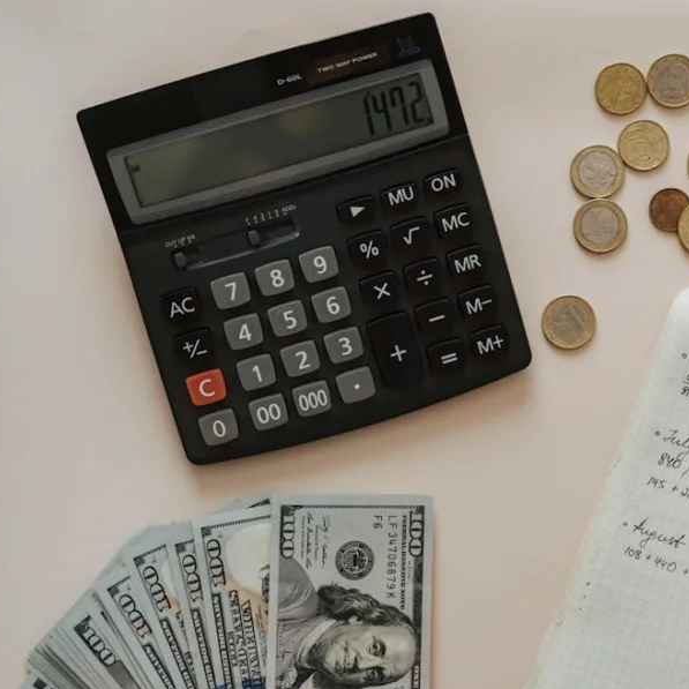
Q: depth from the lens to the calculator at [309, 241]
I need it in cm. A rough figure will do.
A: 66
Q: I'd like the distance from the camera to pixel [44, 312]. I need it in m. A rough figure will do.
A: 0.67
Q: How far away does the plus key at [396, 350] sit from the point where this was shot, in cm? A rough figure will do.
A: 66
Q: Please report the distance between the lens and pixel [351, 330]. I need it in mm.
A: 656
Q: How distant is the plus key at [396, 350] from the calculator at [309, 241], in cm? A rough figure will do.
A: 6
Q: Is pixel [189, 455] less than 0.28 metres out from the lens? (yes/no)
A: No
